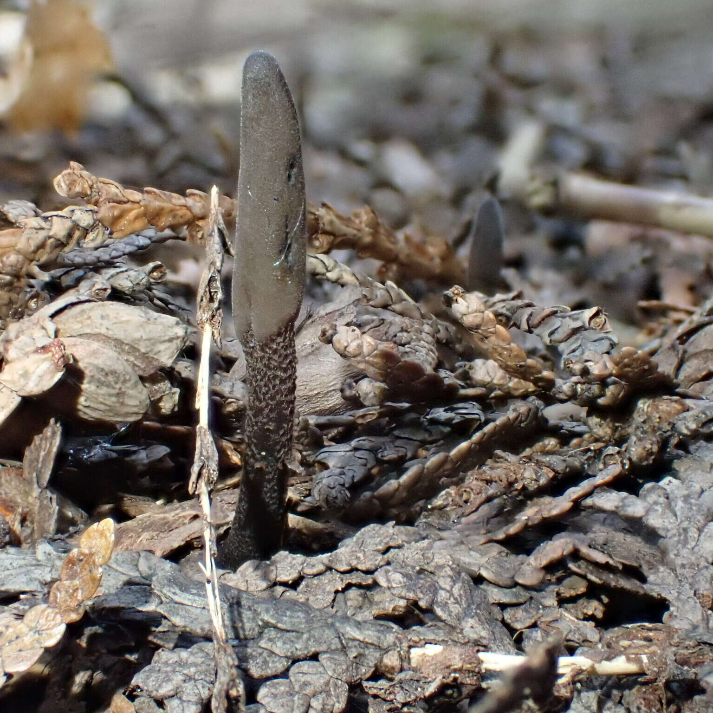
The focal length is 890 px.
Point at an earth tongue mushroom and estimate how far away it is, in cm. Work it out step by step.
Location: (266, 300)
Opposite edges: (262, 558), (270, 56)
Span in the image = √((270 - 262)² + (558 - 56)²) = 502 px
Actual span ≈ 3.7 cm
Distance = focal length × actual span / span in the image = 890 × 3.7 / 502 = 6.6 cm
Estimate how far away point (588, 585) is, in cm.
6.7
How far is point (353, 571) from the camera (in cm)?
6.9
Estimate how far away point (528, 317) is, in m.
0.088
